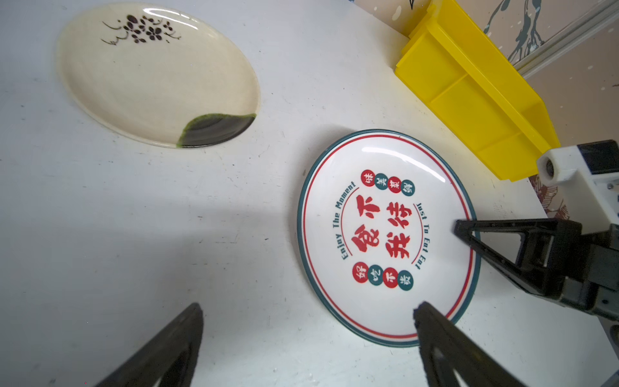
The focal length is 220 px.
**Question:** Forward distance along the approach axis, fingertips to the plate located at (383, 202)?
**Answer:** 14.8 cm.

**Question:** State the lateral offset of the plate located at (383, 202) with respect to the gripper tips.
**Answer:** Right 8.5 cm.

